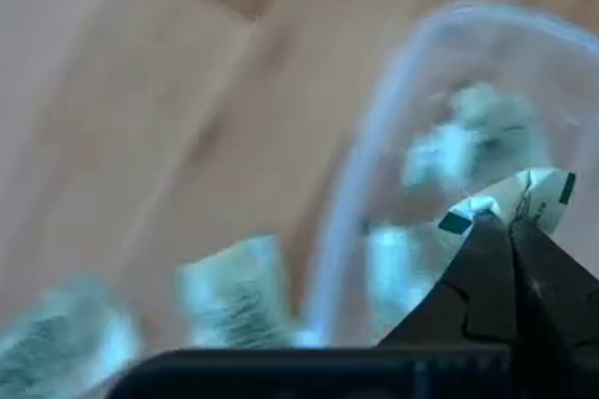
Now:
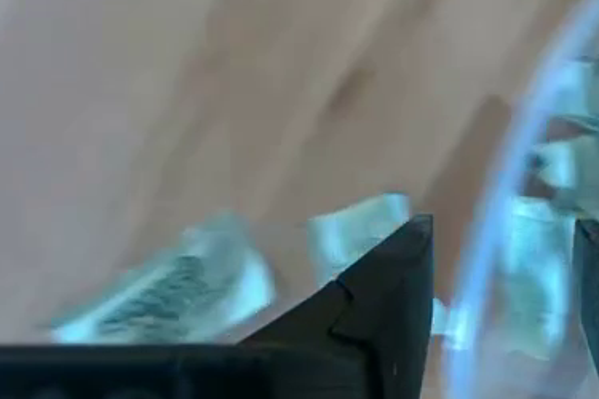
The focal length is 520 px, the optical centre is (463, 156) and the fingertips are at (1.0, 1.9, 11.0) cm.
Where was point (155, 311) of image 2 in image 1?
[18, 377]
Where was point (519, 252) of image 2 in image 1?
[390, 279]
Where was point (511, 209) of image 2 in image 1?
[376, 240]
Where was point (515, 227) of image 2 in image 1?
[382, 256]
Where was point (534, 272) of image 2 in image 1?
[403, 295]
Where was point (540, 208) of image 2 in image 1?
[401, 236]
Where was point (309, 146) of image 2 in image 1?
[171, 197]
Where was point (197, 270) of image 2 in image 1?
[60, 332]
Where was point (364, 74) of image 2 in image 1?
[223, 125]
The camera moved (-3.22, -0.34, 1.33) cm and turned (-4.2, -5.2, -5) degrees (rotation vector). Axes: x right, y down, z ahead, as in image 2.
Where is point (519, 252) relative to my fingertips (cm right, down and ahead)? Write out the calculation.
In image 1: (390, 279)
Lens distortion: small
With the camera's turn undone = (390, 279) rotated by (4.2, 5.2, 5) degrees = (430, 234)
Disparity in x = 430 - 519 = -89 px
Pixels from centre = 430 - 463 = -33 px
Depth = (focal length * move right - pixels from centre * move ahead) / disparity = (520 * (-3.22) - (-33) * 1.33) / (-89) = (-1674.4 - (-43.89)) / (-89) = -1630.51 / (-89) = 18.3 cm
Right of the camera = (x - centre x) * depth / focal length = (519 - 463) * 18.3 / 520 = 2.0 cm
Down from the camera = (y - centre y) * depth / focal length = (252 - 156) * 18.3 / 520 = 3.4 cm
From the fingertips = (right, down, depth) - fingertips = (2.0, 3.4, 18.3) - (1.0, 1.9, 11.0) = (1.0, 1.5, 7.3) cm
Between the fingers? no
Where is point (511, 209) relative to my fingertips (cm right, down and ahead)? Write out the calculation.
In image 1: (376, 240)
Lens distortion: small
With the camera's turn undone = (376, 240) rotated by (4.2, 5.2, 5) degrees = (419, 195)
Disparity in x = 419 - 511 = -92 px
Pixels from centre = 419 - 463 = -44 px
Depth = (focal length * move right - pixels from centre * move ahead) / disparity = (520 * (-3.22) - (-44) * 1.33) / (-92) = (-1674.4 - (-58.52)) / (-92) = -1615.88 / (-92) = 17.6 cm
Right of the camera = (x - centre x) * depth / focal length = (511 - 463) * 17.6 / 520 = 1.6 cm
Down from the camera = (y - centre y) * depth / focal length = (209 - 156) * 17.6 / 520 = 1.8 cm
From the fingertips = (right, down, depth) - fingertips = (1.6, 1.8, 17.6) - (1.0, 1.9, 11.0) = (0.6, -0.1, 6.6) cm
Between the fingers? no
